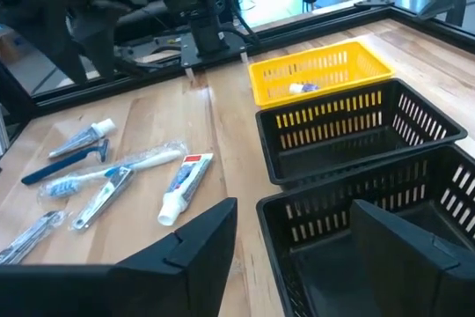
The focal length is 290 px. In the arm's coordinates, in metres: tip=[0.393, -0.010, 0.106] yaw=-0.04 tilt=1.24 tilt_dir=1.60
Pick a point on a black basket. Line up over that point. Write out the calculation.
Black basket: at (363, 132)
Where the gripper would land: below the image
Error right in the image ≈ 0.069 m
Error up in the image ≈ 0.192 m
Image right, in the arm's axes = (cos(yaw), sin(yaw)) = (cos(-0.04), sin(-0.04)) = (0.999, -0.040)
Image up, in the arm's axes = (-sin(yaw), cos(yaw)) = (0.040, 0.999)
Move = error right × image right + error up × image up = 0.069 × (0.999, -0.040) + 0.192 × (0.040, 0.999) = (0.077, 0.189) m
New position = tip + move = (0.393, -0.010) + (0.077, 0.189) = (0.470, 0.179) m
Distance to move = √(0.077² + 0.189²) = 0.204 m
Already lined up (within 0.02 m)? 0.204 ≥ 0.02, so no
